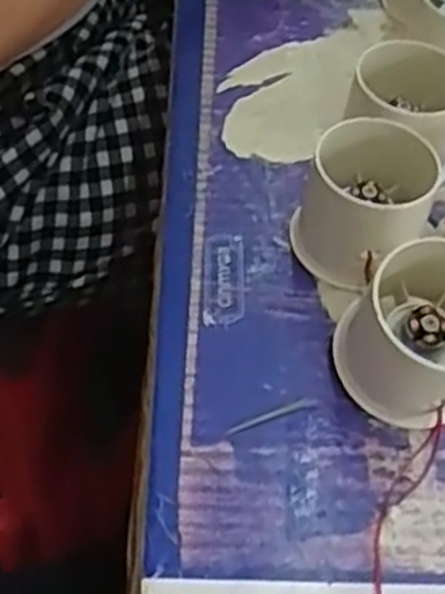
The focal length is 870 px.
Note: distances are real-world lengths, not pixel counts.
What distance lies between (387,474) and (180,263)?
0.388ft

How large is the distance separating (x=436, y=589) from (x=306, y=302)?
117 mm

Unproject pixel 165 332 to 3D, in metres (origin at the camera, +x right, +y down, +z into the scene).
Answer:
(-0.022, 0.014, 0.348)

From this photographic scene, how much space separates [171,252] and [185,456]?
0.091 metres

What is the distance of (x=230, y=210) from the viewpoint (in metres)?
0.388

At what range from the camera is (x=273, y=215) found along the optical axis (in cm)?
38.8

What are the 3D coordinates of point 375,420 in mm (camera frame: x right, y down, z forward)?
(57, 45, 332)

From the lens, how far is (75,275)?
1.893 feet

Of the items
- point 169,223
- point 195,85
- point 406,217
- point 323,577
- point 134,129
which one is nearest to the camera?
point 323,577

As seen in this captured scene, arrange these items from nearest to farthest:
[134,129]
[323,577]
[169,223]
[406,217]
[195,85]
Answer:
[323,577], [406,217], [169,223], [195,85], [134,129]

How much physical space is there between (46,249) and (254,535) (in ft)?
0.997

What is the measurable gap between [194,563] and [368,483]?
0.223 feet

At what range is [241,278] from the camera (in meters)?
0.366

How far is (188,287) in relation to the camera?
1.185ft

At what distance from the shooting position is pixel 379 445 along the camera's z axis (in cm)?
32.6

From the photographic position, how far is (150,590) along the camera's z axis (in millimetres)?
292

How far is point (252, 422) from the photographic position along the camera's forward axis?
1.074ft

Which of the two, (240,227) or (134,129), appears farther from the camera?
(134,129)

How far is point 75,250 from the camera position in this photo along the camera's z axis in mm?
567

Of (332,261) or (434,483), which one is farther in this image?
(332,261)

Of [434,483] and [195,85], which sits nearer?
[434,483]

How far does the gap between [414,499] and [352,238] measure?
10.2cm

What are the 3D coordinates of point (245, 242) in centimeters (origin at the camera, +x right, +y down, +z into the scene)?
(1.0, -2.4, 37.9)
